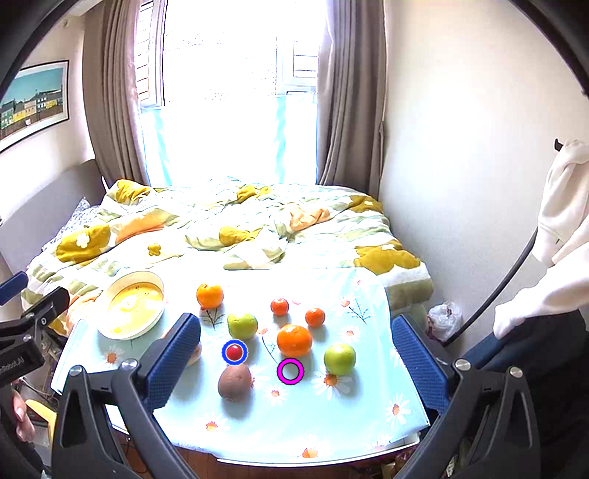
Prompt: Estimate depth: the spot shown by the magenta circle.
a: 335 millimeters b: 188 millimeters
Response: a

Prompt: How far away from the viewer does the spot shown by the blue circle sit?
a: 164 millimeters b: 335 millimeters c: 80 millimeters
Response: b

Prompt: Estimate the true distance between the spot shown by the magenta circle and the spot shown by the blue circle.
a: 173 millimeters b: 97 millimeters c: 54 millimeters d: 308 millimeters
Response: b

